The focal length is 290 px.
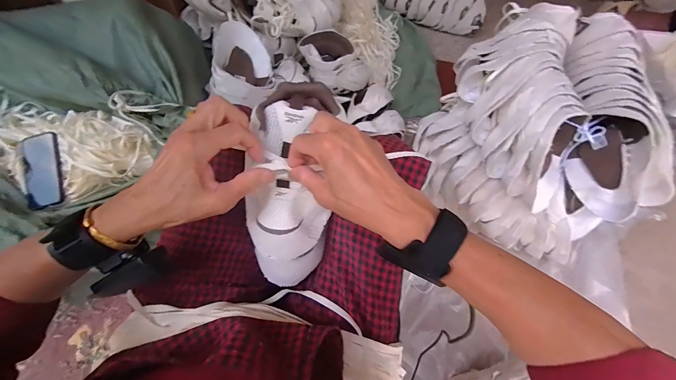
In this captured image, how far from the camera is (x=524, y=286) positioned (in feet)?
0.669

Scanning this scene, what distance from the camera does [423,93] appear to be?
0.941 m

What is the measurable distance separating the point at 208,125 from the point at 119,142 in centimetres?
46.3

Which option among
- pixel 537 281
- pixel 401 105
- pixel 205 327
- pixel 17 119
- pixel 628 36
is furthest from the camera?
pixel 401 105

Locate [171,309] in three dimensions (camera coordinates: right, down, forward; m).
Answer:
(-0.198, 0.143, 0.344)

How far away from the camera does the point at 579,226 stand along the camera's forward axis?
27.63 inches

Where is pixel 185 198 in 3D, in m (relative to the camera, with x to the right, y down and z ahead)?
(-0.137, 0.007, 0.260)

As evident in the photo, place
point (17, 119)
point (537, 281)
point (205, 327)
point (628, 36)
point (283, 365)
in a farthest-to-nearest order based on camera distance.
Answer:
1. point (17, 119)
2. point (628, 36)
3. point (205, 327)
4. point (283, 365)
5. point (537, 281)

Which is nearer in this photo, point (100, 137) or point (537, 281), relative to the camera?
point (537, 281)

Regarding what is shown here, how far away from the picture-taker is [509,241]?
0.643m

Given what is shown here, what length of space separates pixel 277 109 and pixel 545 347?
31.7 cm

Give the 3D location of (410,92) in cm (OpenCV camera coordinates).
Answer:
(23.8, -31.9, 93.7)

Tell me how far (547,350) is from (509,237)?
506 millimetres

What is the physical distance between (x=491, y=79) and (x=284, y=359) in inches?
24.28

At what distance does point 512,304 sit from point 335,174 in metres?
0.165

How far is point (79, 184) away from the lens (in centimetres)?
61.1

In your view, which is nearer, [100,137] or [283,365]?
[283,365]

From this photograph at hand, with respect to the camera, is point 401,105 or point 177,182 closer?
point 177,182

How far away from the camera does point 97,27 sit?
0.667m

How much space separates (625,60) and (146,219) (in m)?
0.863

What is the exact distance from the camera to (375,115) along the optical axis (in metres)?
0.793

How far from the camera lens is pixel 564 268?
721 mm

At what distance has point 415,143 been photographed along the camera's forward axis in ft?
2.687
